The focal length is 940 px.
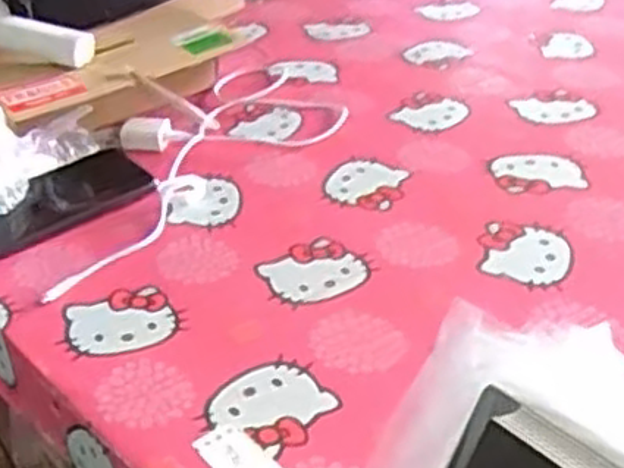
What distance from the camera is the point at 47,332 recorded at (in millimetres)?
665

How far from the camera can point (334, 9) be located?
1.195 m

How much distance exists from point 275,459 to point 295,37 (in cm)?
68.2

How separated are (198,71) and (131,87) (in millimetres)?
89

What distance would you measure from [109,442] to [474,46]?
28.31 inches

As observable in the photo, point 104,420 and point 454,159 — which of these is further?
point 454,159

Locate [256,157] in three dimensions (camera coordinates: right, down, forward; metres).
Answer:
(-0.053, -0.072, 0.880)

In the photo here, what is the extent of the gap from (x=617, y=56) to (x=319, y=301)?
559 millimetres

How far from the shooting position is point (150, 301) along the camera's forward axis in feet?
2.290

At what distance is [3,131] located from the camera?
2.580 ft

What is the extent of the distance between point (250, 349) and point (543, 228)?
0.910ft

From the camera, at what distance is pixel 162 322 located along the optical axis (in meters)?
0.681

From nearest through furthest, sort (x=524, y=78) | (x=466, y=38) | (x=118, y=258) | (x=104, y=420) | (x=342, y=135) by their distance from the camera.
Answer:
(x=104, y=420) < (x=118, y=258) < (x=342, y=135) < (x=524, y=78) < (x=466, y=38)

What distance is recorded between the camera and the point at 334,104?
970mm

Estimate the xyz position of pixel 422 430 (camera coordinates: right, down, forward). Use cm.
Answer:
(4.6, 8.2, 39.4)

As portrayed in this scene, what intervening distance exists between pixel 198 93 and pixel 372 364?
43.2 centimetres

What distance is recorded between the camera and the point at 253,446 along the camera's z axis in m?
0.574

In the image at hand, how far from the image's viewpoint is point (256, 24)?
1143 millimetres

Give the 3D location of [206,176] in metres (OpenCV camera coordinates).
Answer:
(-0.095, -0.052, 0.843)

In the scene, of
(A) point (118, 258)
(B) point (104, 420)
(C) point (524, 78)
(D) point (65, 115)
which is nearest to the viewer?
(B) point (104, 420)

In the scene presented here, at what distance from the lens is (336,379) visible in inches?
24.56

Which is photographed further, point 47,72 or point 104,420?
point 47,72

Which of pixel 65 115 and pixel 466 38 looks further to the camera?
pixel 466 38
